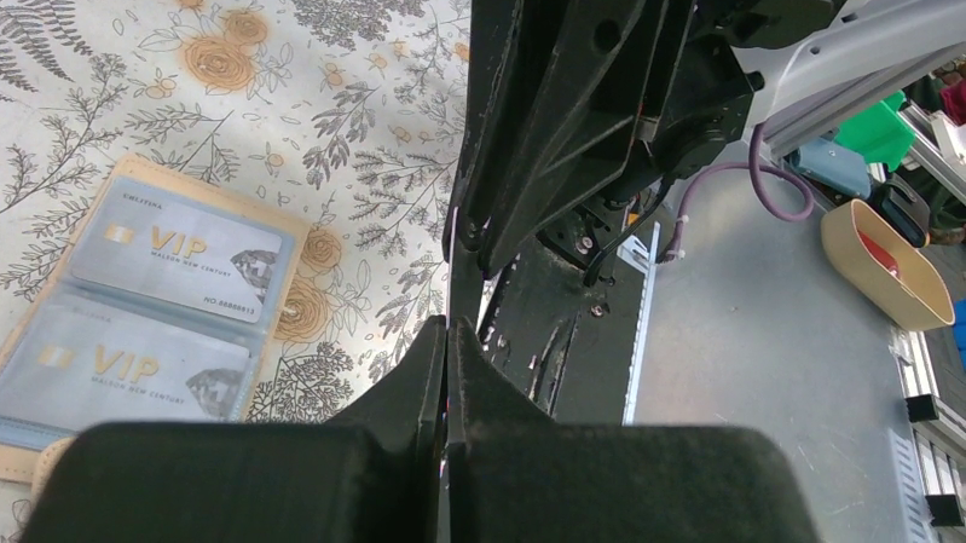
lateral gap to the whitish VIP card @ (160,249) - left by 14.8 centimetres
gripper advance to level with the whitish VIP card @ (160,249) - 9.0 centimetres
